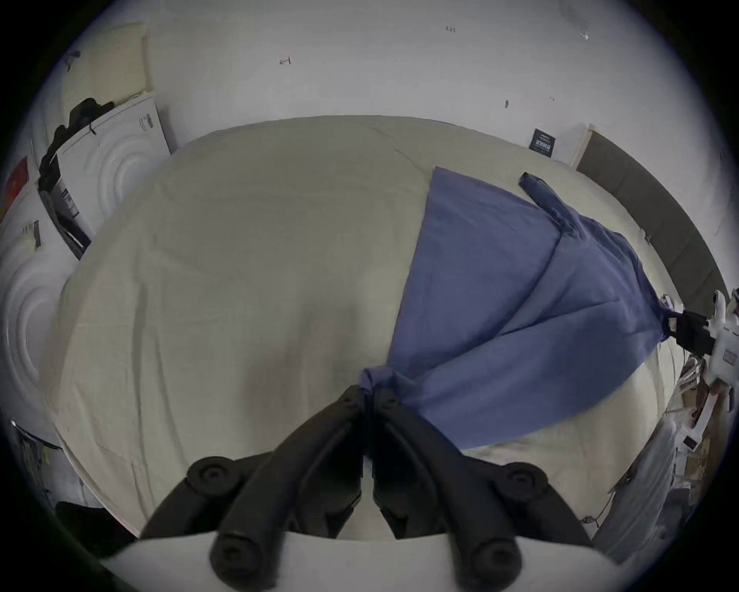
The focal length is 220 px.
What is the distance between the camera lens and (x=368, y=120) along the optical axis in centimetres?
59.1

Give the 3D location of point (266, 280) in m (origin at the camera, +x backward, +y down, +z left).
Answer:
(-0.183, -0.015, 0.093)

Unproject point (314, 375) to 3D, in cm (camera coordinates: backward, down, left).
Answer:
(-14.4, 5.5, 3.9)

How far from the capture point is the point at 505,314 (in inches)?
6.99

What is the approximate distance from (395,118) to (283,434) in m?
0.972

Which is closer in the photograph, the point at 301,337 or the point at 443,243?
the point at 301,337

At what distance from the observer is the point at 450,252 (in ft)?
0.699

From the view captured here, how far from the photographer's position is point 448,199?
0.873 ft

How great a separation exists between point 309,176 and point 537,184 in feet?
1.374

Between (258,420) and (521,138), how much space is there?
138.8 centimetres

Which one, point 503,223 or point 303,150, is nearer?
point 503,223

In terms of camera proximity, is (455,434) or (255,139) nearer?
(455,434)

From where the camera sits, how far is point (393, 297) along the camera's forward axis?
0.183 m

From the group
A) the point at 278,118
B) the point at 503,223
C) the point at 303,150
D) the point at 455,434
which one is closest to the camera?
the point at 455,434

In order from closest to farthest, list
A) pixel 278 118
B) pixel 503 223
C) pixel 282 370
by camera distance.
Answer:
pixel 282 370 < pixel 503 223 < pixel 278 118

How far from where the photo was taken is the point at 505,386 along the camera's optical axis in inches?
5.45

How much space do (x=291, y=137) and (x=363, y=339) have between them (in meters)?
0.546

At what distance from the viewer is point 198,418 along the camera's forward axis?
11.5 cm

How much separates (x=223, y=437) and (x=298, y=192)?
284 millimetres

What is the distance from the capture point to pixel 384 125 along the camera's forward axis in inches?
21.38

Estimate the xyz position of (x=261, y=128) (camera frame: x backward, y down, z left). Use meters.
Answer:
(-0.560, -0.600, 0.387)

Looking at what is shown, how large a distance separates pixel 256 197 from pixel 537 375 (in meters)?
0.380

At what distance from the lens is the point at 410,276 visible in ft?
0.640
